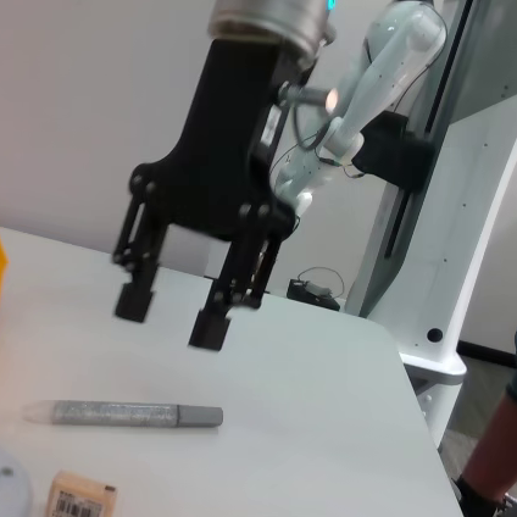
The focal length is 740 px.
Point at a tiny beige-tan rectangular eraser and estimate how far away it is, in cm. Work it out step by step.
Location: (81, 502)
Opposite edges: (50, 493), (112, 514)
Span in the image = sqrt((112 - 50)**2 + (514 - 493)**2) = 65 px
Actual span ~ 3.3 cm
Depth = focal length * actual span / span in the image = 740 * 3.3 / 65 = 37.6 cm
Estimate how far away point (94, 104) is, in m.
0.787
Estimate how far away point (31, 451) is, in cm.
42.8
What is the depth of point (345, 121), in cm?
186.8
